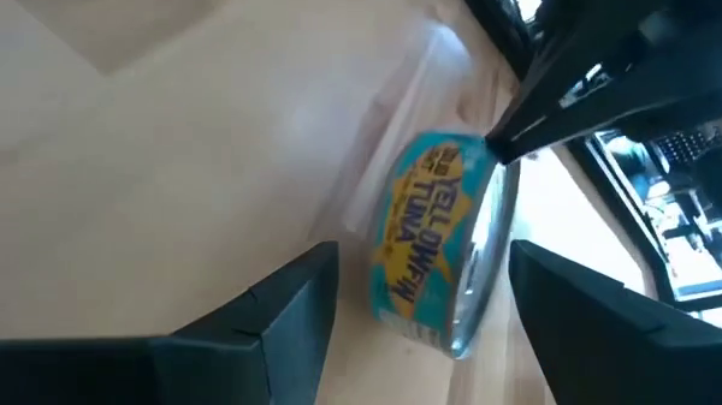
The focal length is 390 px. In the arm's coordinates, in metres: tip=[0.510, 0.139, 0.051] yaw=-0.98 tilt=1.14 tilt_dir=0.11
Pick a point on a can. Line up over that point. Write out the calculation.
Can: at (448, 198)
Where the gripper would land: (311, 300)
Error right in the picture ≈ 0.006 m
Error up in the picture ≈ 0.020 m
Picture right, in the arm's axes = (cos(yaw), sin(yaw)) = (cos(-0.98), sin(-0.98)) = (0.557, -0.830)
Picture up, in the arm's axes = (-sin(yaw), cos(yaw)) = (0.830, 0.557)
Move = error right * picture right + error up * picture up = 0.006 * (0.557, -0.830) + 0.020 * (0.830, 0.557) = (0.020, 0.006) m
Goal = tip + move = (0.510, 0.139) + (0.020, 0.006) = (0.530, 0.145) m
Length of the move = sqrt(0.020^2 + 0.006^2) = 0.021 m
Lined up before the move (within 0.02 m)? 0.021 >= 0.02, so no
